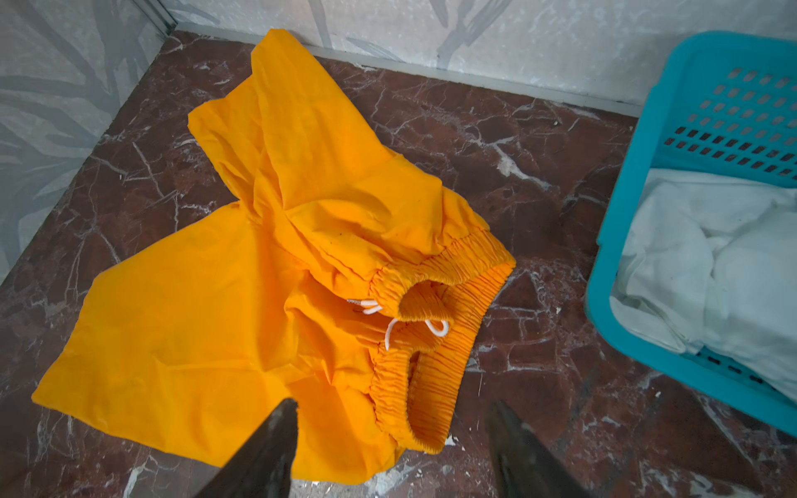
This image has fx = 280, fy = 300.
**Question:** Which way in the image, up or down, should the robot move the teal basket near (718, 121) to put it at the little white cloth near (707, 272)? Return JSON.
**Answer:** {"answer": "down"}

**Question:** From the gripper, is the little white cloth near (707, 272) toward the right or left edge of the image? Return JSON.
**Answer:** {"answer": "right"}

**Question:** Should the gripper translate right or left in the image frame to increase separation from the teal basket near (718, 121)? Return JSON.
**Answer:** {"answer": "left"}

